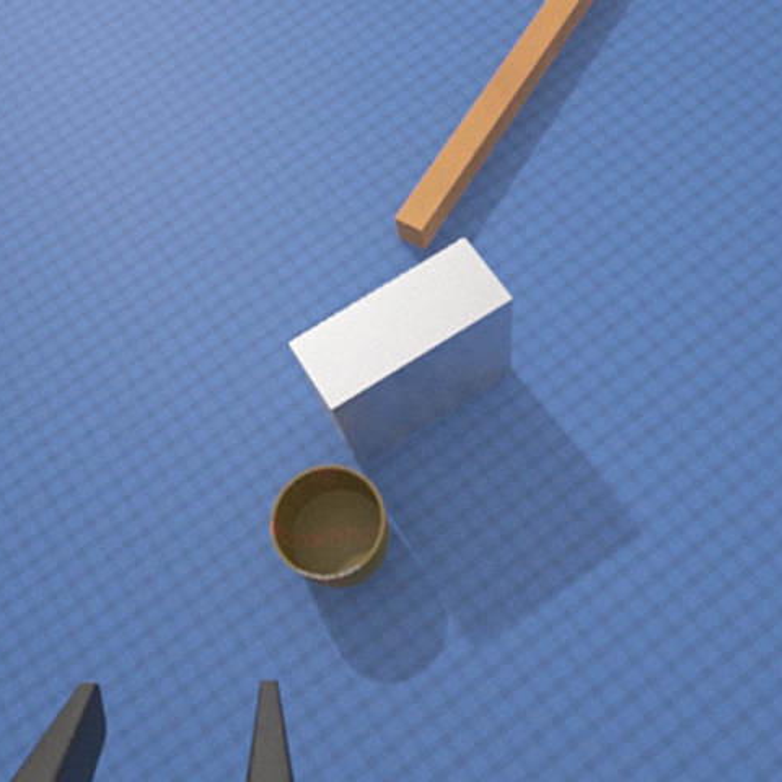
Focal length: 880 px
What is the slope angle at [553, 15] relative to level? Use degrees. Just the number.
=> 0
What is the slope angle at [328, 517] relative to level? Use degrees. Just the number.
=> 0
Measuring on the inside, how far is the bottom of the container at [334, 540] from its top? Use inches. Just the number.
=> 1.0
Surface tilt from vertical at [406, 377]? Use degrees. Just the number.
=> 0
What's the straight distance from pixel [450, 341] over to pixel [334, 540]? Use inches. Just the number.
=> 4.0
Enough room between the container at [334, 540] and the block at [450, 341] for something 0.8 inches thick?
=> No.
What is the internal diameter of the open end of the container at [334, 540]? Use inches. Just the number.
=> 1.7
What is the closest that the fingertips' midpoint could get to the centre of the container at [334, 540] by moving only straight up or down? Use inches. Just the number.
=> 3.1
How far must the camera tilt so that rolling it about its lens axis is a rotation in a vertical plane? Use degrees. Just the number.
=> 66
